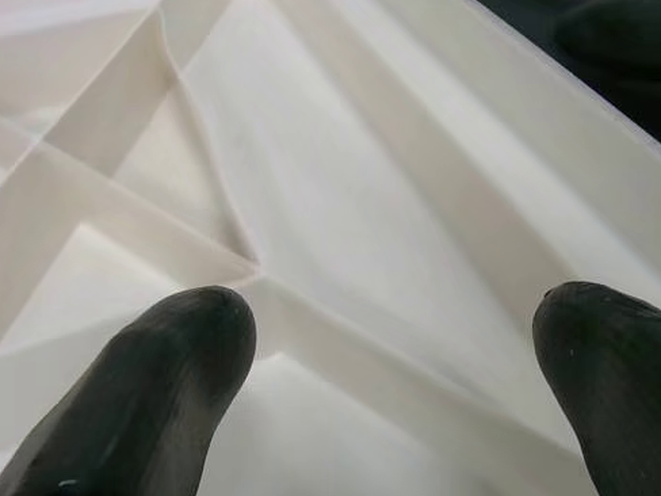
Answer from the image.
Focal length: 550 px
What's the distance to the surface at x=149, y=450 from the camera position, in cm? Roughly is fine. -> 6cm.
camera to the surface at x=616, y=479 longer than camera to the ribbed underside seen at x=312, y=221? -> No.
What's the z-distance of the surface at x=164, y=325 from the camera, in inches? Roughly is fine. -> 3in.
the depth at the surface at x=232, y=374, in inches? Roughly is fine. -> 4in.
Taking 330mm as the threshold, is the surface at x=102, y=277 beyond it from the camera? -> No.
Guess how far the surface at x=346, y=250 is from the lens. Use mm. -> 155mm.
